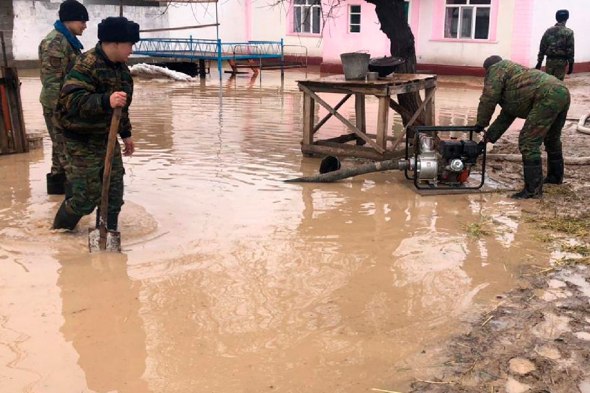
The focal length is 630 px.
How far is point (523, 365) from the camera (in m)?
3.385
